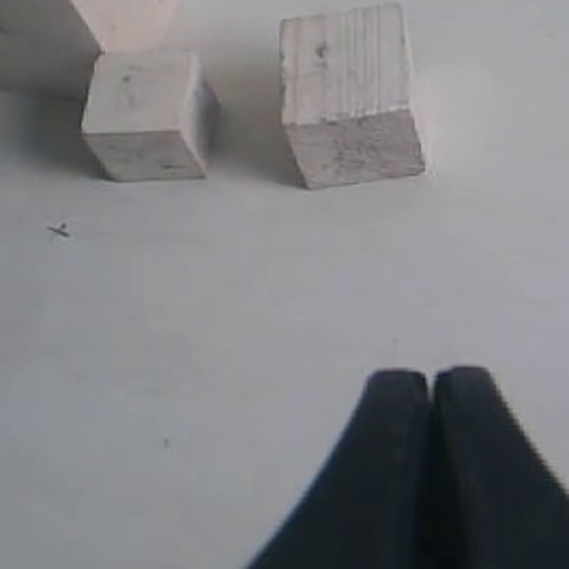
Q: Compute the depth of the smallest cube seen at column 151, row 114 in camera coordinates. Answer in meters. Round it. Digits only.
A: 0.41
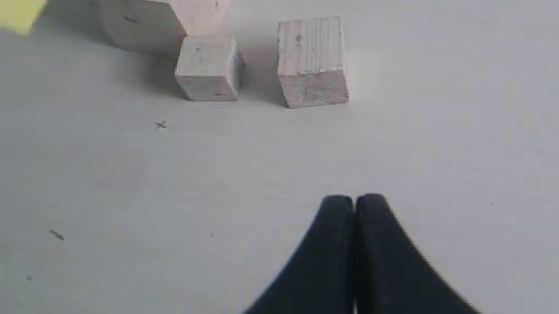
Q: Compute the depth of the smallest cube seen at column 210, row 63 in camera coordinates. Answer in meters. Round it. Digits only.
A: 0.41
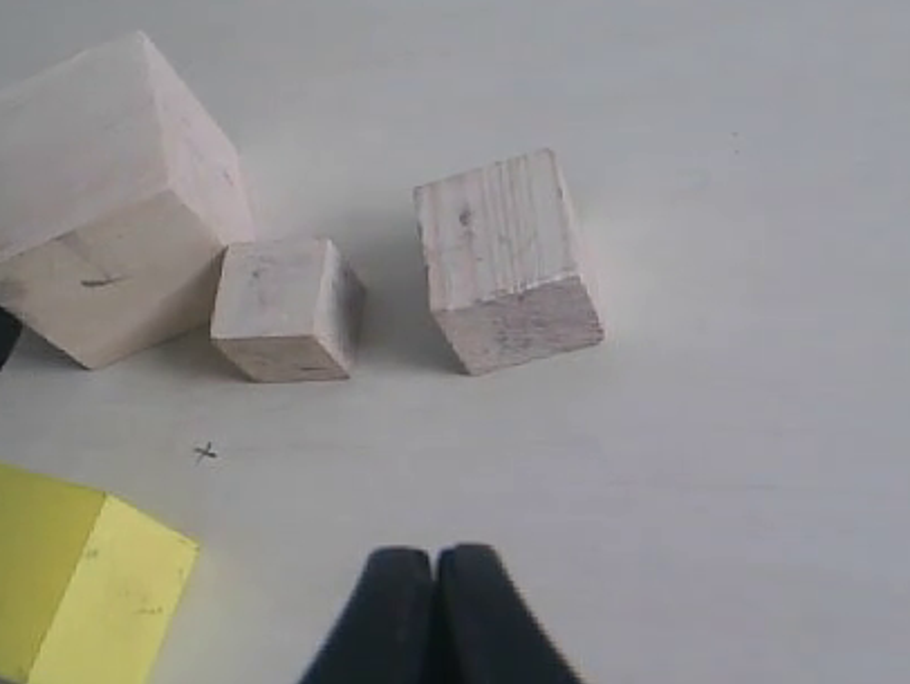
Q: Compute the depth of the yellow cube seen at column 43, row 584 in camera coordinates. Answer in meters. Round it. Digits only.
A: 0.34
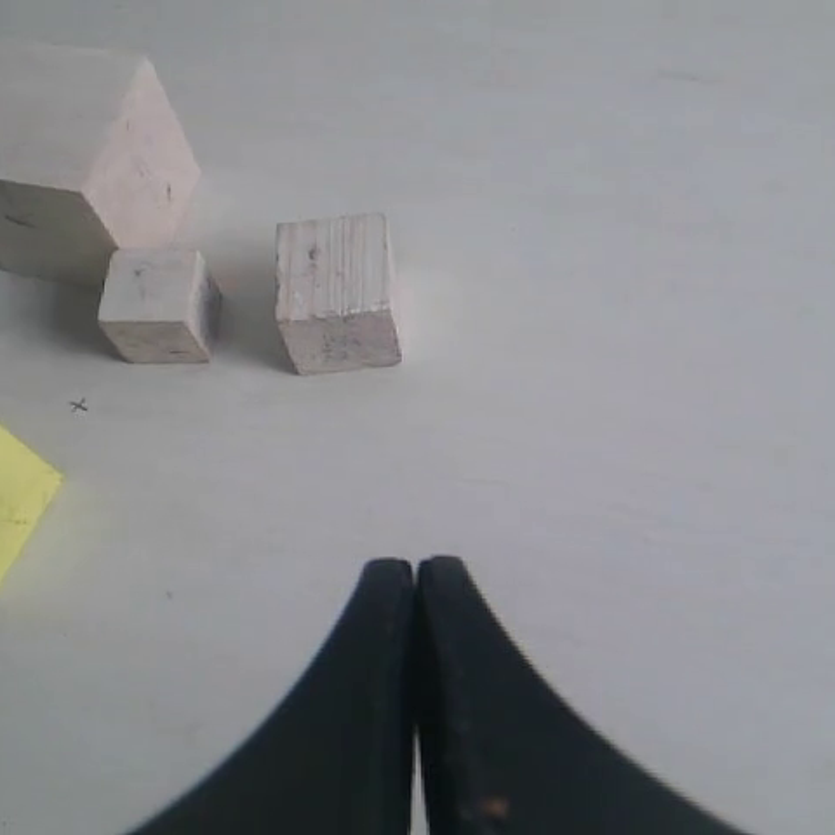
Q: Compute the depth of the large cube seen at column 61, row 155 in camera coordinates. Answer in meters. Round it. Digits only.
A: 0.37
